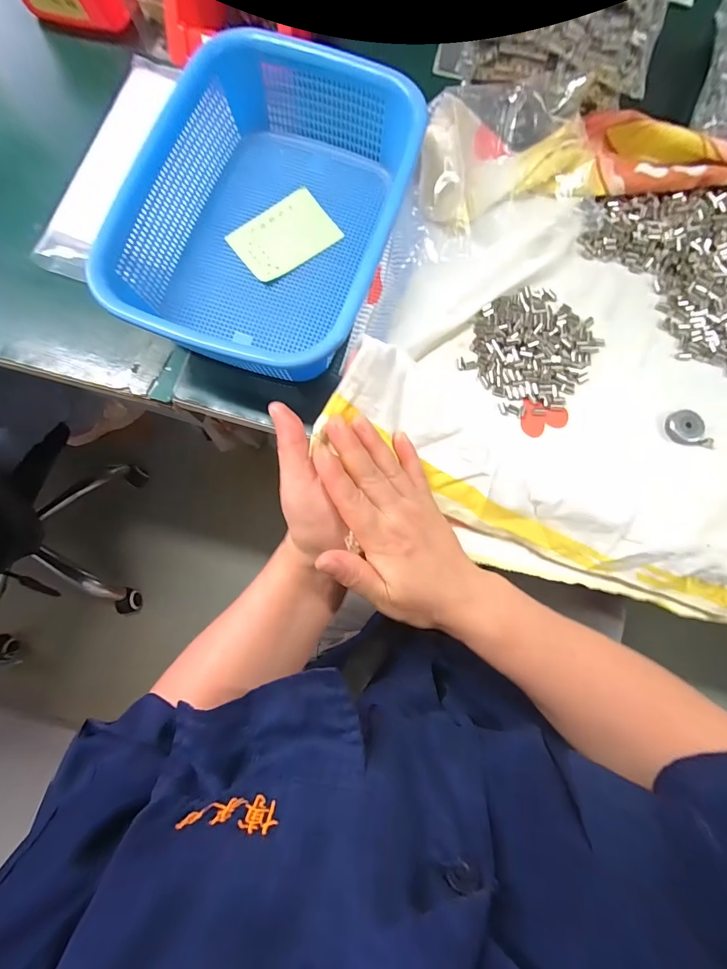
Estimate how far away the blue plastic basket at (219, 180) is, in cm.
34.1
